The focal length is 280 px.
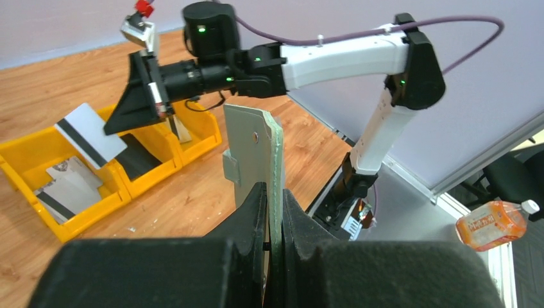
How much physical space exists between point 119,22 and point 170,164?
1.622 feet

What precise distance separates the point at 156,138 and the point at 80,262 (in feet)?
1.948

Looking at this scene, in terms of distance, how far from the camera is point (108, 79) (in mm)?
694

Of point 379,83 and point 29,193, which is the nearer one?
point 29,193

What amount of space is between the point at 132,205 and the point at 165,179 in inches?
3.22

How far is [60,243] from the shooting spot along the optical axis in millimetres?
449

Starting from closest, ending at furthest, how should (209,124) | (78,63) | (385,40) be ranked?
(385,40), (209,124), (78,63)

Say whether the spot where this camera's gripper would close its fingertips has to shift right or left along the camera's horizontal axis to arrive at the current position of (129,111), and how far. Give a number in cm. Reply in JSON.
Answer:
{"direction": "left", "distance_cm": 21.2}

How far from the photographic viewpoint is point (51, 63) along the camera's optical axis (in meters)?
0.657

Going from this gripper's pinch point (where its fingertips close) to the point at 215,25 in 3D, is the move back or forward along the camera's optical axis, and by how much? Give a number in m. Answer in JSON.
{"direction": "forward", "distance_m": 0.214}

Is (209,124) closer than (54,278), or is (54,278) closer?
(54,278)

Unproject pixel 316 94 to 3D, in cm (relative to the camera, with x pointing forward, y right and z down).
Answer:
(97.0, 13.9, -21.8)

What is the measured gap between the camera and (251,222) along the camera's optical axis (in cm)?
9.3

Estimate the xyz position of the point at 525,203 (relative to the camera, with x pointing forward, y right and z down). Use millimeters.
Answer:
(697, 634, 118)

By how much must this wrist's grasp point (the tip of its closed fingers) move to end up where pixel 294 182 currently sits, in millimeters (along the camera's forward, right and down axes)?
(564, 47, 48)

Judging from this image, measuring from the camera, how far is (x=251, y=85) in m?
0.405

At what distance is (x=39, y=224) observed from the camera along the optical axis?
45.4 centimetres

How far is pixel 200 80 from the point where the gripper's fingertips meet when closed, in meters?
0.312

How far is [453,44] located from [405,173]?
0.403 m

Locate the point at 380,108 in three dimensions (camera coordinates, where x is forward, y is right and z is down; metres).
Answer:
(0.504, 0.188, -0.089)

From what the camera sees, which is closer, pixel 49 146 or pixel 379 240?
pixel 49 146

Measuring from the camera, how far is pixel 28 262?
419 millimetres

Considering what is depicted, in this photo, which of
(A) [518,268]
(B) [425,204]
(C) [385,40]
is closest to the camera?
(C) [385,40]

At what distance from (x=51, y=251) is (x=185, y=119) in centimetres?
37.2

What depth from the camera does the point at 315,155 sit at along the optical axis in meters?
0.806

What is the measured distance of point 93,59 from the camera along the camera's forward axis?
716mm

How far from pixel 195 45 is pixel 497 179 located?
93.84 inches
